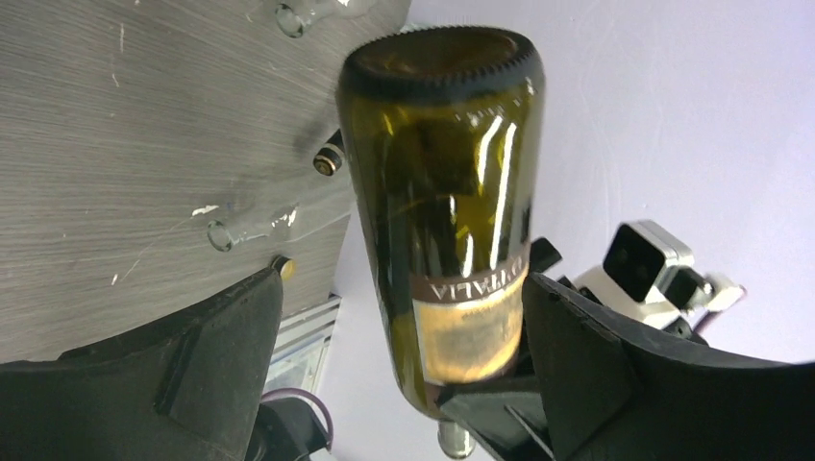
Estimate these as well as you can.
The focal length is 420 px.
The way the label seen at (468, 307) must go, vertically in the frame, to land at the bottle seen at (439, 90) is up.
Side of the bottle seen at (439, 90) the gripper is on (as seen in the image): left
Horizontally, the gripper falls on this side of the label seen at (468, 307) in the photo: left
